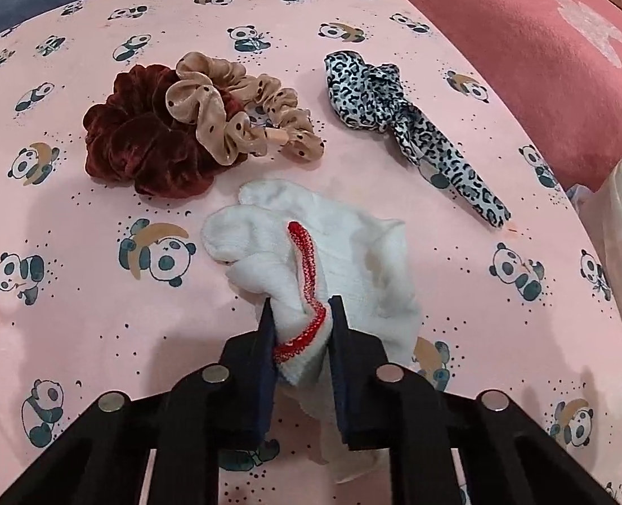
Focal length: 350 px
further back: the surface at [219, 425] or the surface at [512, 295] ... The surface at [512, 295].
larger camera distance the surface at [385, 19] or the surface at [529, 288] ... The surface at [385, 19].
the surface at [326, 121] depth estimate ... 18 centimeters.
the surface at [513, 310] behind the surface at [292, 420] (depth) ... 3 centimeters.
